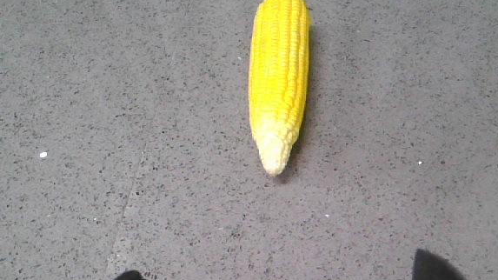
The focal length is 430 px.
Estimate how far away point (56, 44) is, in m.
0.42
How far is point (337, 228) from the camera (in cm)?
30.3
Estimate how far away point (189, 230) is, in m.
0.30
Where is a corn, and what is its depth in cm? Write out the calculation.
Position in the image: (279, 63)
Edge pixels: (249, 81), (306, 84)
Apparent span = sqrt((306 - 249)**2 + (84 - 81)**2) = 57 px
Real span ~ 4.5 cm
Depth = focal length * real span / apparent span = 430 * 4.5 / 57 = 33.9 cm
